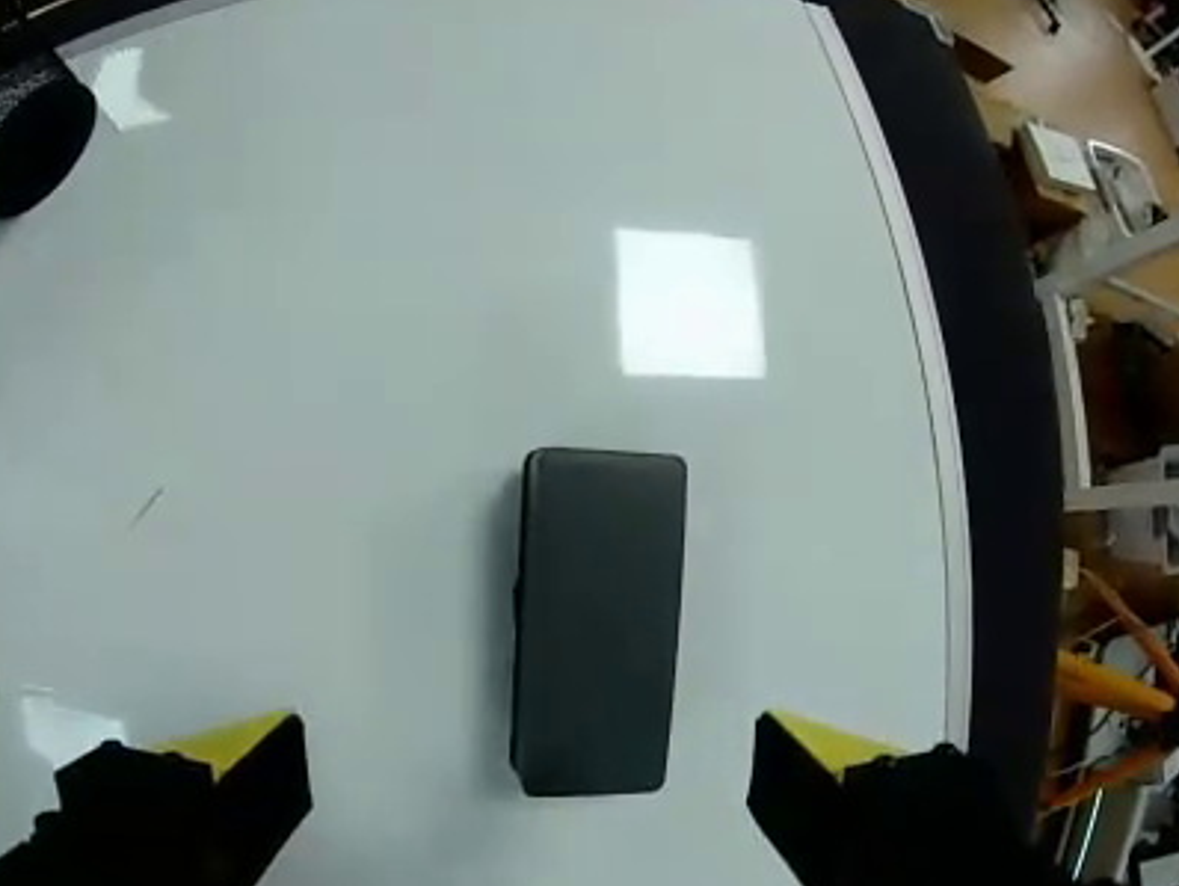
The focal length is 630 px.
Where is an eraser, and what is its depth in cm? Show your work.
Pixel: (599, 588)
Endpoints: (518, 620), (677, 628)
Apparent size = sqrt((677 - 518)^2 + (628 - 620)^2) = 159 px
Actual size ≈ 4.7 cm
Distance = focal length * actual size / apparent size = 630 * 4.7 / 159 = 18.6 cm
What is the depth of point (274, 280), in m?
0.219
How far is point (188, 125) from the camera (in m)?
0.219
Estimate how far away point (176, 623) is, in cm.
21.1
